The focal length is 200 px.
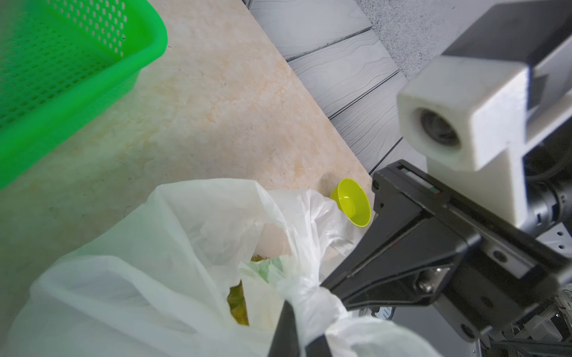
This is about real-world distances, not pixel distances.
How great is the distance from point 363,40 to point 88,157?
648mm

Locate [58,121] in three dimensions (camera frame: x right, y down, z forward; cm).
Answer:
(-19.4, -5.3, 16.6)

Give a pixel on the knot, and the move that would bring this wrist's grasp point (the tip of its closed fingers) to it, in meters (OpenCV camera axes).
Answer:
(307, 297), offset (0.006, -0.008, -0.011)

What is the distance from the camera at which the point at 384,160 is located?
2.191ft

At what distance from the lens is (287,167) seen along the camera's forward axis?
426 mm

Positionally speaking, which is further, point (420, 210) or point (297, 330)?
point (420, 210)

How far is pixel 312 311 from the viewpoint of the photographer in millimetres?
78

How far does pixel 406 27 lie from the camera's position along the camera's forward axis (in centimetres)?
51.7

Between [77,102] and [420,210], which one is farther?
[77,102]

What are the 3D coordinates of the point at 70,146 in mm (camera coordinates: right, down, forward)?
(-258, -47, 232)

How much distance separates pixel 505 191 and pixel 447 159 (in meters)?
0.033

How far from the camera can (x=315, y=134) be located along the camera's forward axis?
53.5 cm

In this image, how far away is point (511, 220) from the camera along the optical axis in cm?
9.6

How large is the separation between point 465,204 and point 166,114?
1.225 feet

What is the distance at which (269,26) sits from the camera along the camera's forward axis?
23.09 inches

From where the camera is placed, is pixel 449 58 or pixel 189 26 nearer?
pixel 449 58

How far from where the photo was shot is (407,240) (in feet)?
0.356

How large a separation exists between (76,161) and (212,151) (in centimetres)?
15.8
